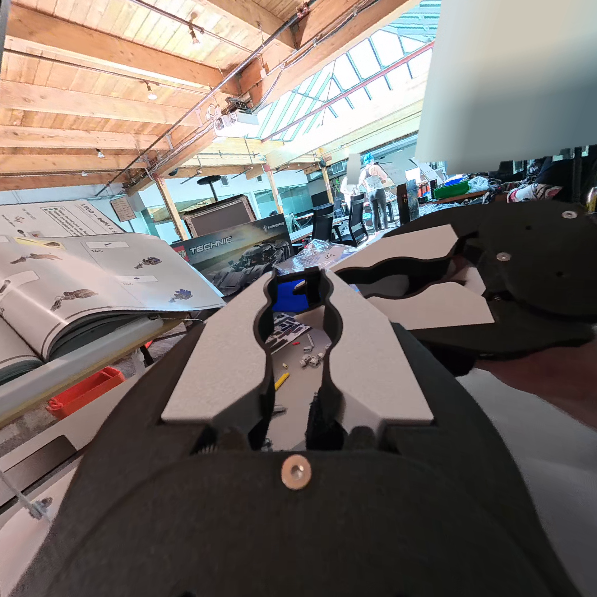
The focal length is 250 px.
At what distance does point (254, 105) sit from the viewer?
176.02 inches

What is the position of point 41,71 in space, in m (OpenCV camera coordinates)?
(-3.175, -2.810, 3.098)

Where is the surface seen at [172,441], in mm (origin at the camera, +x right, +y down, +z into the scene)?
(-29, 33, 58)

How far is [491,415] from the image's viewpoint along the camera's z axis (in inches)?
10.39

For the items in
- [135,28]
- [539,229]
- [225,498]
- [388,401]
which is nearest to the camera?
[225,498]

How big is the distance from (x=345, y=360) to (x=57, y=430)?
64.6 centimetres

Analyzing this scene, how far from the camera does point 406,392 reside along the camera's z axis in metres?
0.07

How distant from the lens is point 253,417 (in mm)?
72

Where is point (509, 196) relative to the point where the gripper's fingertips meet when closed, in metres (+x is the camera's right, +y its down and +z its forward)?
(1.258, -0.589, 1.339)

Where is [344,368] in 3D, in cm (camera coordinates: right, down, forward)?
(1.4, 2.1, 7.6)

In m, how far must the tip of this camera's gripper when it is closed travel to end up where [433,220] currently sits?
0.09

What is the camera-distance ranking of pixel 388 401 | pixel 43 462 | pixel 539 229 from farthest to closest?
pixel 43 462 → pixel 539 229 → pixel 388 401

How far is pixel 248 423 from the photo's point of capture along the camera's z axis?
0.235ft

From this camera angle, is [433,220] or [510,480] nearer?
[510,480]

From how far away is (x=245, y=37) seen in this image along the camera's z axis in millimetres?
3560

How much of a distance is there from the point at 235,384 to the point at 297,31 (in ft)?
17.16

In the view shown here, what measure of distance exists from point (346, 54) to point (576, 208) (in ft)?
22.04

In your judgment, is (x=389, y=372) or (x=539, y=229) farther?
(x=539, y=229)

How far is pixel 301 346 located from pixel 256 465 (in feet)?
1.51

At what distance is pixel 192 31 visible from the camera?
2988 mm

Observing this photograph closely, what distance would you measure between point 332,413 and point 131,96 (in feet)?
19.34

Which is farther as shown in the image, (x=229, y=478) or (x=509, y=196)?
(x=509, y=196)

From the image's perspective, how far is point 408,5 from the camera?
3009 mm

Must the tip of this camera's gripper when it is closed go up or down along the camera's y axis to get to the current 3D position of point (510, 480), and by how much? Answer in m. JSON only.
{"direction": "down", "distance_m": 0.053}

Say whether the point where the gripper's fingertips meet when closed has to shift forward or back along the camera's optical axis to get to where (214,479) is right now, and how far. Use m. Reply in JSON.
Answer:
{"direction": "back", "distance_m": 0.104}

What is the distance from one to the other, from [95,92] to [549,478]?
5.79 meters

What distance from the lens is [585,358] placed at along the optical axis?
0.442 ft
